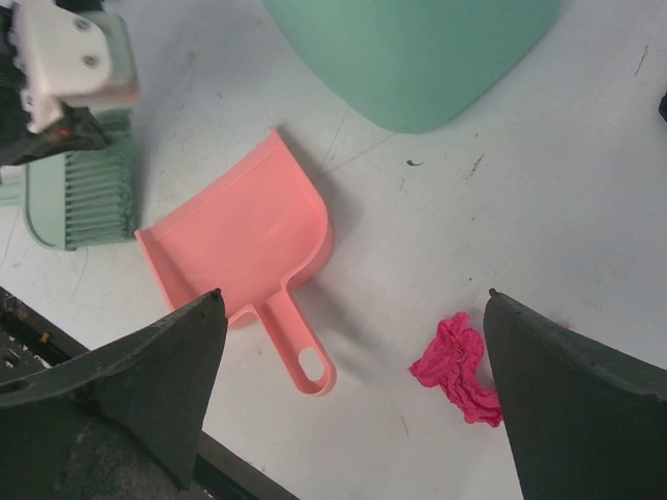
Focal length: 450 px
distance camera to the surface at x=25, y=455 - 61 mm.
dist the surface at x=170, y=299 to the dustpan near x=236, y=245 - 64 mm.
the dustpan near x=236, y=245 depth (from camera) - 363 mm.
